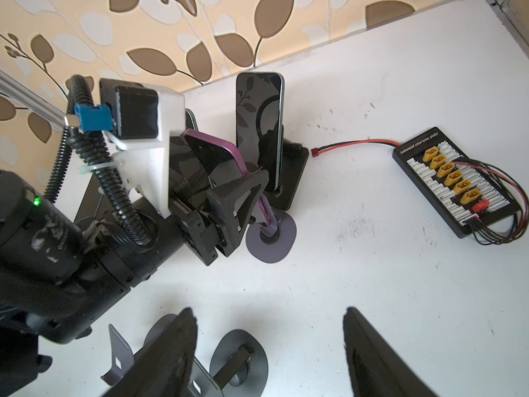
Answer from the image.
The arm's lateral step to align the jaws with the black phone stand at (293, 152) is 45 mm to the right.
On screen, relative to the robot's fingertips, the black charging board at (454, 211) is higher.
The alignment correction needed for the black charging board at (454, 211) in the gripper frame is 232 mm to the right and 54 mm down.
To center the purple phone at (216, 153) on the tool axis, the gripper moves 49 mm to the left and 26 mm up.
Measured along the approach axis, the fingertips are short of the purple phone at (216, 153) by 141 mm.
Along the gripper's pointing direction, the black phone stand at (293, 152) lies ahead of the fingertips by 325 mm.
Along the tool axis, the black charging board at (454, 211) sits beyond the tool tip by 178 mm.
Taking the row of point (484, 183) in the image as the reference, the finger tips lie below it.
